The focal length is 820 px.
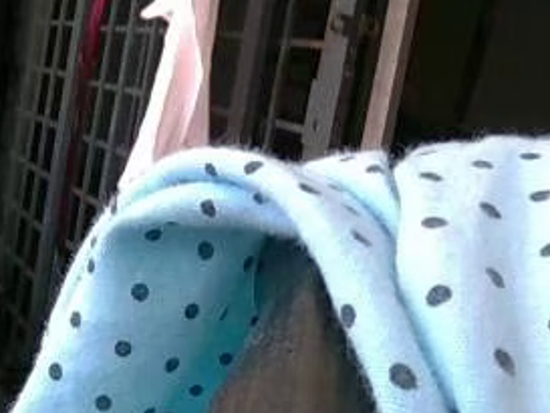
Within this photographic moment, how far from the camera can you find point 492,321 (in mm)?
63

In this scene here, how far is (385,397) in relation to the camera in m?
0.060

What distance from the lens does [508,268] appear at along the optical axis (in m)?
0.066

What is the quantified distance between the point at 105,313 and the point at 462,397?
1.66 inches

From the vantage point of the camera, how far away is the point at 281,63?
49.11 inches

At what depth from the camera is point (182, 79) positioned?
116.4cm

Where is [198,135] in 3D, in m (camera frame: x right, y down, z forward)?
(-0.109, -0.103, 1.203)

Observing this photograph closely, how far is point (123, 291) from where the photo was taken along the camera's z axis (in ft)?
0.284

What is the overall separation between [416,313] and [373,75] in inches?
46.85

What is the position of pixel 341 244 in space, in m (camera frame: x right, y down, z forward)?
(0.006, 0.003, 0.068)

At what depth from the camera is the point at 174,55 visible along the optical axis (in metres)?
1.159

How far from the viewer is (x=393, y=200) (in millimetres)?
75

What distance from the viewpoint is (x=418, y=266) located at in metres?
0.065

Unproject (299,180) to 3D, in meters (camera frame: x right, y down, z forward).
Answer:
(0.002, -0.002, 0.074)
